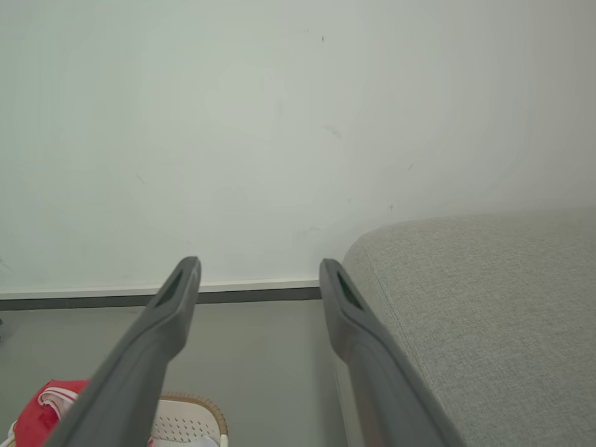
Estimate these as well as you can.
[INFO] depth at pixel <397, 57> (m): 0.579
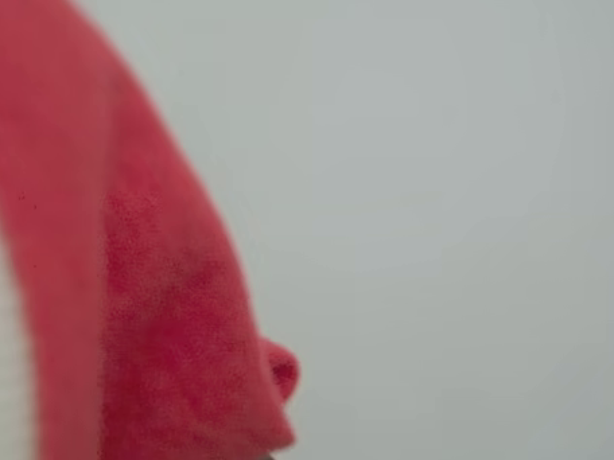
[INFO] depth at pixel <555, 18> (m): 0.534
